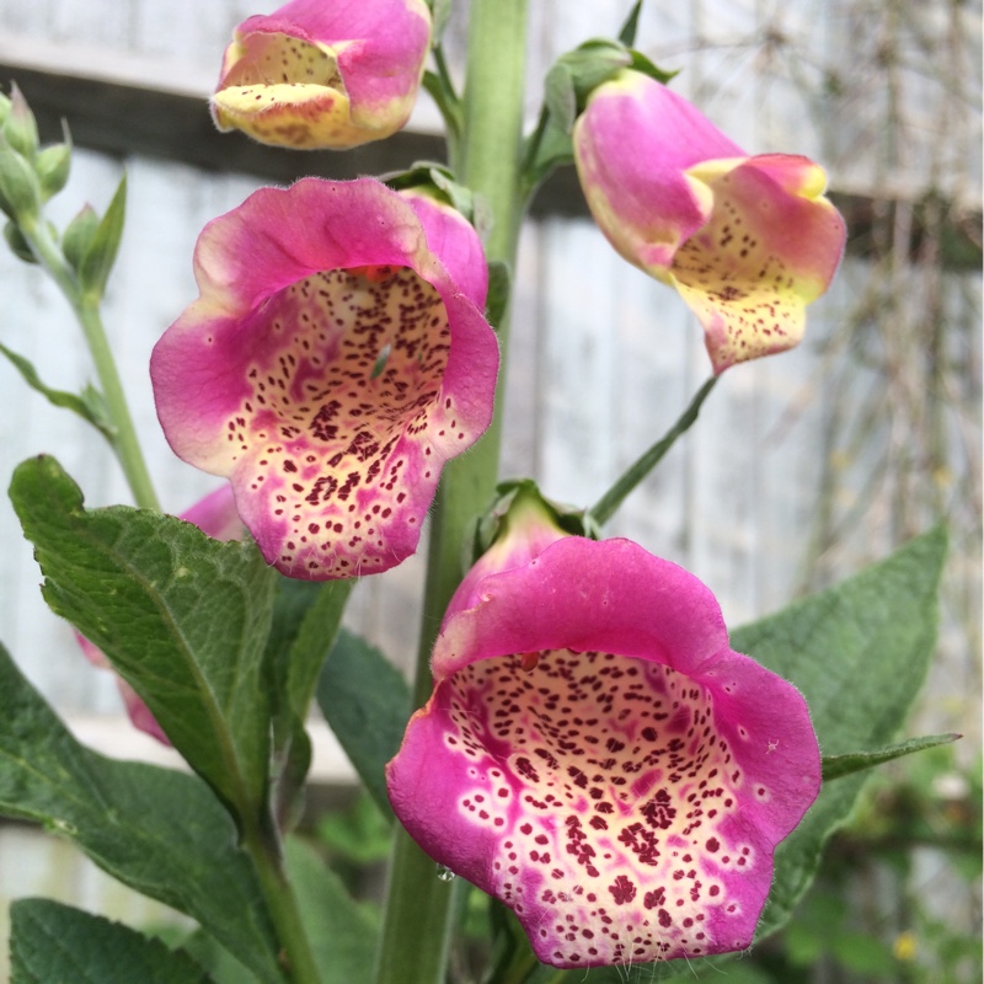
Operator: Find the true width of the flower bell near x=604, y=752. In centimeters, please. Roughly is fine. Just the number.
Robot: 3
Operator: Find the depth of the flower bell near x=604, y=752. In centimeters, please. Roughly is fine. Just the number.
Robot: 15
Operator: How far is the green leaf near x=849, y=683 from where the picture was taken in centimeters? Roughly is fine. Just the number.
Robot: 19
